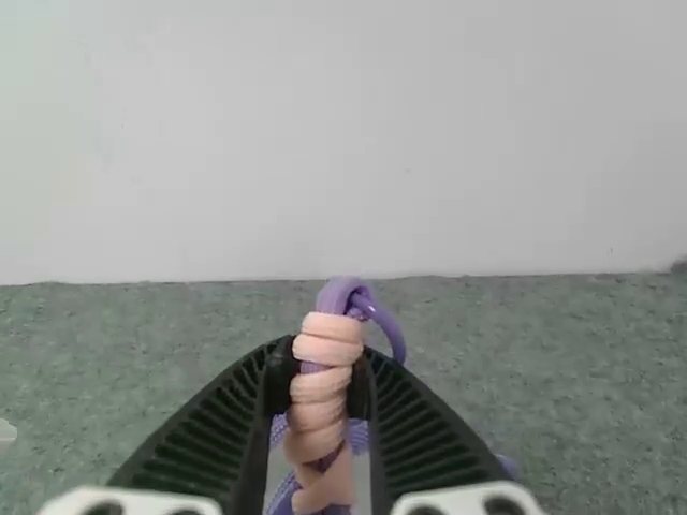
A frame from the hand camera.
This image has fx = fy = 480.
How much distance separates the camera from the spot at (221, 497)? Roughly is fine. 8 cm
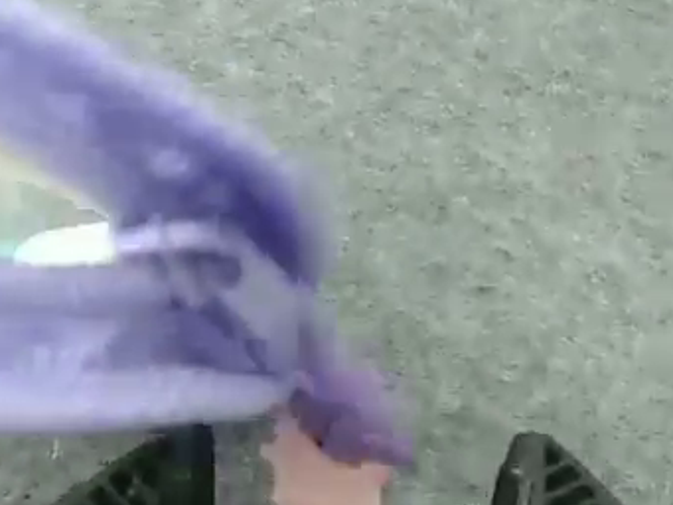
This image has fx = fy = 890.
How much distance separates the camera from the spot at (476, 184)? Roughly is fine. 30 cm
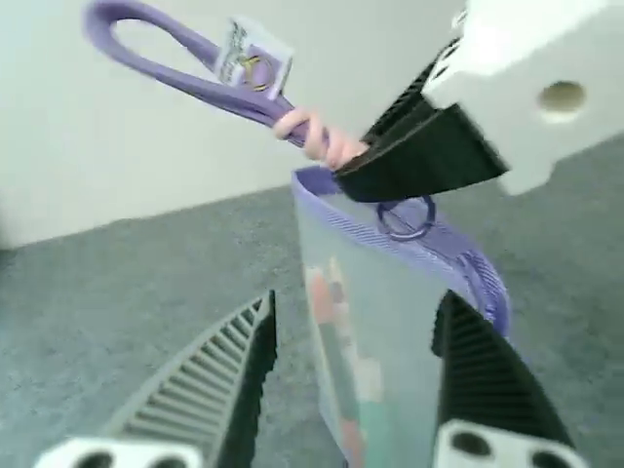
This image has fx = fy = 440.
How much distance separates the camera from the spot at (39, 211)? Roughly is fine. 53 cm
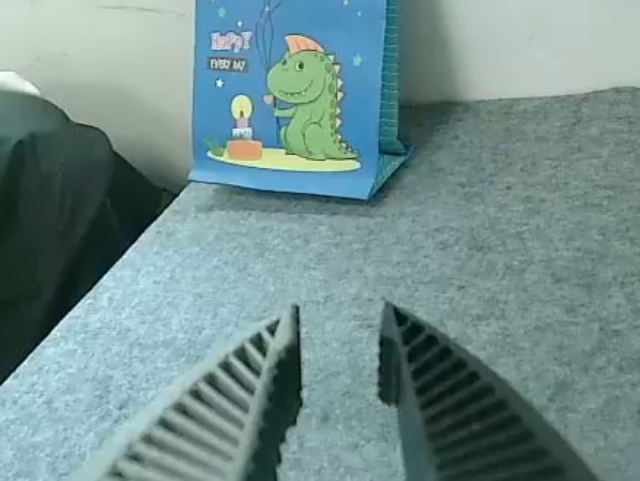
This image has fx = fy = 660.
How much distance separates the camera from the spot at (126, 249)? Roughly is fine. 69 cm
